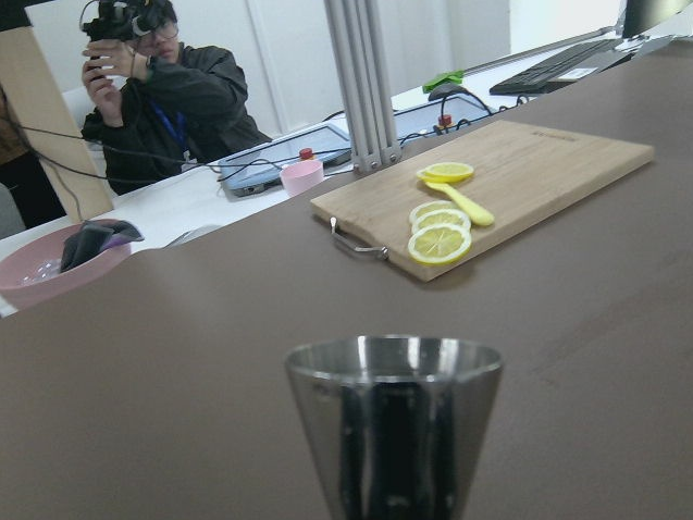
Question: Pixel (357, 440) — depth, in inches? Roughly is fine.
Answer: I'd estimate 4 inches.

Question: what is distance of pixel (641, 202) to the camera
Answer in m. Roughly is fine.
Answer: Estimated at 0.51 meters.

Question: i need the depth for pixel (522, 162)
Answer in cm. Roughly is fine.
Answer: 61 centimeters.

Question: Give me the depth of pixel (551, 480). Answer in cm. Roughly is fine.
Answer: 28 centimeters or so.

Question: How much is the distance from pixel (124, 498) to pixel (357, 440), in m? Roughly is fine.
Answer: Estimated: 0.30 meters.

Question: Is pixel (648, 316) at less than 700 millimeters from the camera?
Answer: yes

